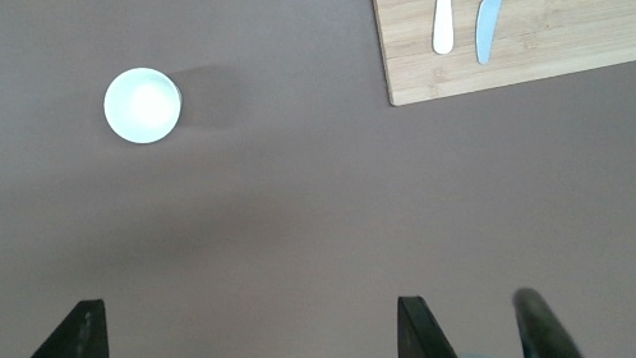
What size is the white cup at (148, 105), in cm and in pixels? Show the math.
True size ~ 7.9 cm
Opposite edges: (105, 105), (180, 105)
Size in pixels = 180 - 105 = 75 px
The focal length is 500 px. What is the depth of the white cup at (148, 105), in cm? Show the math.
Depth = focal length * true size / size in pixels = 500 * 7.9 / 75 = 52.7 cm
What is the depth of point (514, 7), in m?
0.56
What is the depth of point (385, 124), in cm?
58.6
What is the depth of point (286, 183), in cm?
59.2
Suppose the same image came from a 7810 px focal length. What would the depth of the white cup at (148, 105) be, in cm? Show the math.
Depth = focal length * true size / size in pixels = 7810 * 7.9 / 75 = 822.7 cm
